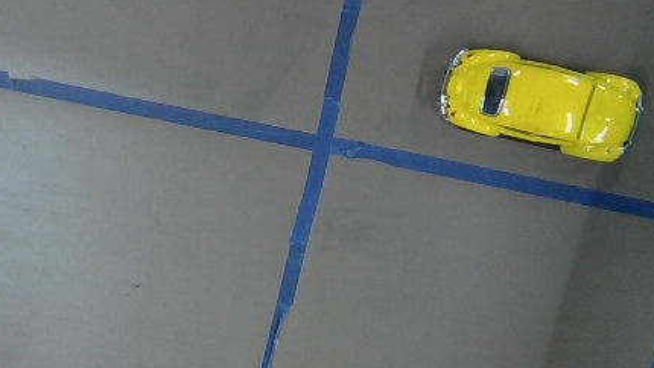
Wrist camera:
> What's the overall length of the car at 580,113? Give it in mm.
From one end to the other, the car at 580,113 is roughly 108 mm.
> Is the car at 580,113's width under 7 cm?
yes
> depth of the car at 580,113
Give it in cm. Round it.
From the lens, the car at 580,113 is about 38 cm away.
